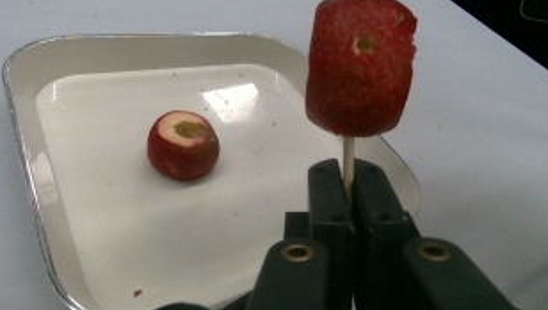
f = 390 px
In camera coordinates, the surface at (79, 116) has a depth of 17.9 cm.
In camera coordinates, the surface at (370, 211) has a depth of 7.6 cm.
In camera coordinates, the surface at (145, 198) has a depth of 15.5 cm.
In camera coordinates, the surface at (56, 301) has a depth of 12.3 cm.
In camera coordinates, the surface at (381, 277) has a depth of 7.3 cm.
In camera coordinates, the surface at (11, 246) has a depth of 13.2 cm.
